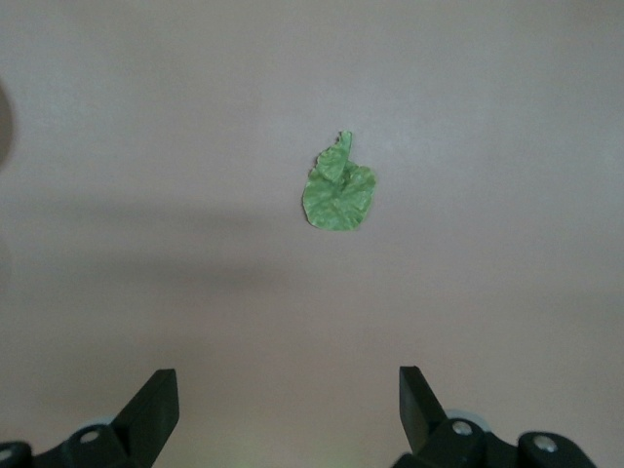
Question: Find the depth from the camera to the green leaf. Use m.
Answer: approx. 0.563 m

